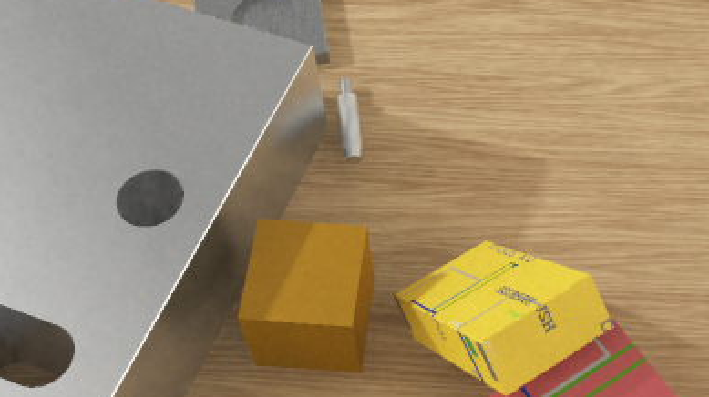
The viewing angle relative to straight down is 32 deg.
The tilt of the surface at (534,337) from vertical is 47 deg.
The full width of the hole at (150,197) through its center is 26 mm.
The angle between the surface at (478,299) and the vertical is 43 deg.
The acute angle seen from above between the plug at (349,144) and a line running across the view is 85 deg.
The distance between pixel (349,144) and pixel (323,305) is 104 mm.
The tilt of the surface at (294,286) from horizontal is 0 deg.
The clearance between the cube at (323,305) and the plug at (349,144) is 56 mm.
